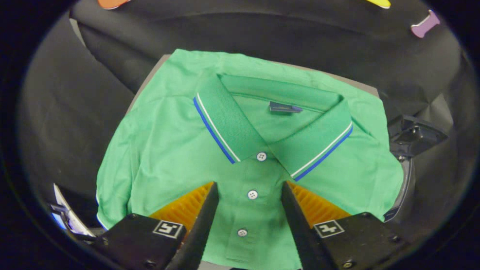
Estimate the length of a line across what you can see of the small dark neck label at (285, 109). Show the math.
Actual size: about 3.1 cm
Edges: (269, 106), (300, 112)
Apparent size = sqrt((300 - 269)^2 + (112 - 106)^2) = 32 px
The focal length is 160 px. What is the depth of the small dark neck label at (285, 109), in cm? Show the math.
Depth = focal length * actual size / apparent size = 160 * 3.1 / 32 = 15.5 cm
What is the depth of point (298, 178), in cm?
12.4
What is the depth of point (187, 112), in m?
0.15
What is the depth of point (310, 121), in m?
0.14
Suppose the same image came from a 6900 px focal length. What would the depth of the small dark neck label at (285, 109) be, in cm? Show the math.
Depth = focal length * actual size / apparent size = 6900 * 3.1 / 32 = 668.4 cm
